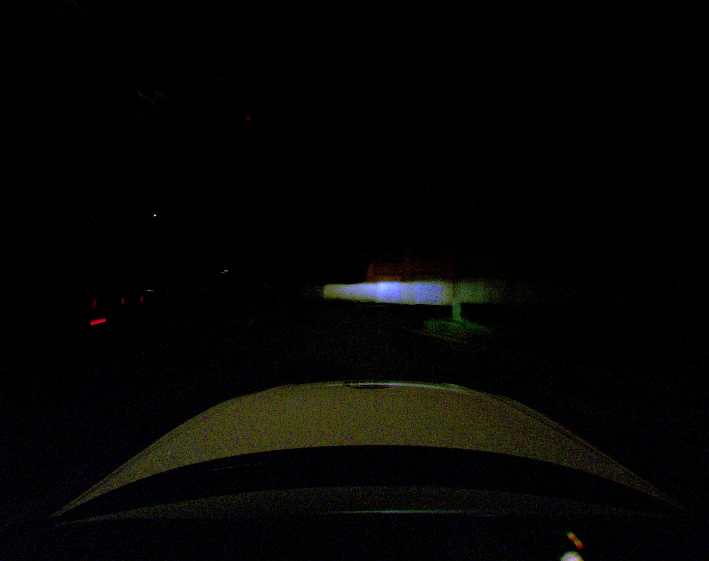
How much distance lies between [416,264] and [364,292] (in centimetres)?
509

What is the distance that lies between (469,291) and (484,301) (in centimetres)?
106

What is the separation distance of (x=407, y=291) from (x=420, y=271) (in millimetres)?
1616

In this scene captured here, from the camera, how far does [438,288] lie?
18.0 m

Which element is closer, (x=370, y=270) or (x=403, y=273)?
(x=403, y=273)

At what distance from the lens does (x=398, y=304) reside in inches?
797

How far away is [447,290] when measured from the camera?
17.1m

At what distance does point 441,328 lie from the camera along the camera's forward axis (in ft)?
25.8

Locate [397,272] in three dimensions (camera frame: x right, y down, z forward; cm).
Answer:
(301, -51, 1981)

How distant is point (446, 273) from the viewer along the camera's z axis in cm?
1719

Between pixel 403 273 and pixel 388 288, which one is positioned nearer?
pixel 403 273

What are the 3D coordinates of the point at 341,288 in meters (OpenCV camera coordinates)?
(-1.09, 0.63, 24.07)

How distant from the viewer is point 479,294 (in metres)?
15.9

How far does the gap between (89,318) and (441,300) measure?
16587 millimetres

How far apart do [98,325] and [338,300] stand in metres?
20.1

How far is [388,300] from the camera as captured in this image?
20858 mm

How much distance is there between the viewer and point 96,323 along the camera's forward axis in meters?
4.16

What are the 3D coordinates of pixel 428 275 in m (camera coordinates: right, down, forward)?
(4.87, -0.33, 18.57)

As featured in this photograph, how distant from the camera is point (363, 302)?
72.1 feet

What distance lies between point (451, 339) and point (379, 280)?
14452 millimetres
